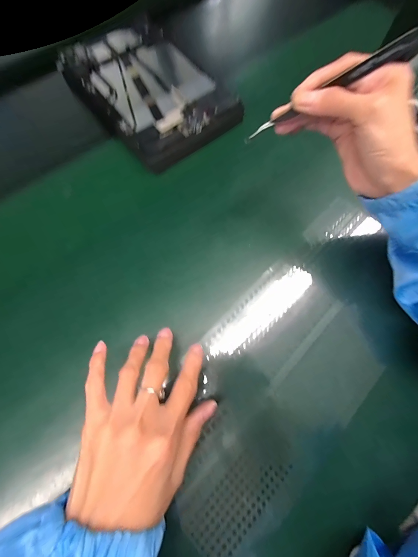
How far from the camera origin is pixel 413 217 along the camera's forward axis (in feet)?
0.646

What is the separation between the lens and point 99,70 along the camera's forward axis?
36.3 centimetres

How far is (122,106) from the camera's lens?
1.107 ft

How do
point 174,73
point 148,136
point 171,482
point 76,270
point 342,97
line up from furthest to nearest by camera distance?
point 76,270 > point 174,73 > point 148,136 > point 342,97 > point 171,482

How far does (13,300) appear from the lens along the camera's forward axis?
15.73 inches

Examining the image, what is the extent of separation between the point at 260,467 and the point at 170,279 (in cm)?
37.2

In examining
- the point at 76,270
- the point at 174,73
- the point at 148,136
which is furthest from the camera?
the point at 76,270

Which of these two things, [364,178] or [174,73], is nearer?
[364,178]

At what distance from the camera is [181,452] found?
174mm

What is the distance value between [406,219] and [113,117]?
34.9 centimetres

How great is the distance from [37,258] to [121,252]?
140 millimetres

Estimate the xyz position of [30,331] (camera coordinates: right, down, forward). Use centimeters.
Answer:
(-29.4, 8.8, 42.7)

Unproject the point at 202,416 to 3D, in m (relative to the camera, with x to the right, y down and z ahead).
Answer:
(-0.005, 0.104, 0.195)

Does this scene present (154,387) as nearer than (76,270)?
Yes

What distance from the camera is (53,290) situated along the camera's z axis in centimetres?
45.1

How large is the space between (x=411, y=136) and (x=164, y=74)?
1.077ft

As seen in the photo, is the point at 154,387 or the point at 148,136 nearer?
the point at 154,387

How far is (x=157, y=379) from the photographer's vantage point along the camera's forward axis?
0.598 feet

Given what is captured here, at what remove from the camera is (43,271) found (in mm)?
432

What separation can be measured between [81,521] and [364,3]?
0.779 metres

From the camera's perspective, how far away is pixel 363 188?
213 millimetres

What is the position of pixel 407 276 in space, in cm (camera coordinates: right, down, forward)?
(17.8, -0.2, 23.2)

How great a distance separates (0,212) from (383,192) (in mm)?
470
